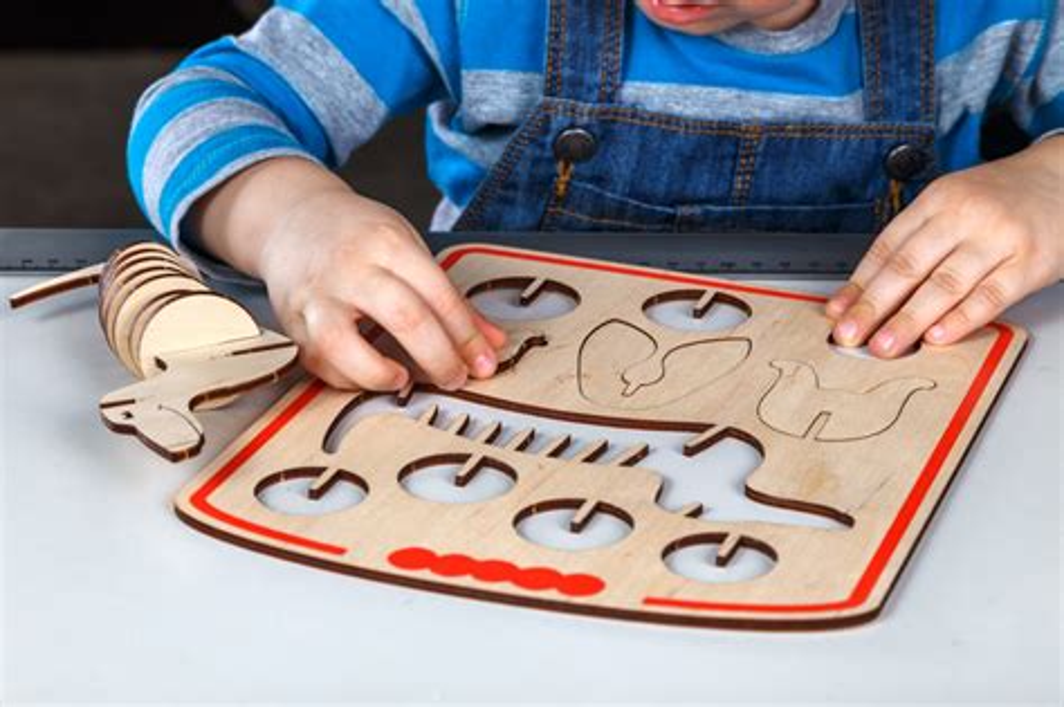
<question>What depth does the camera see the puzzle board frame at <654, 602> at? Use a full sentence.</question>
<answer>In camera coordinates, the puzzle board frame at <654, 602> has a depth of 39.7 in.</answer>
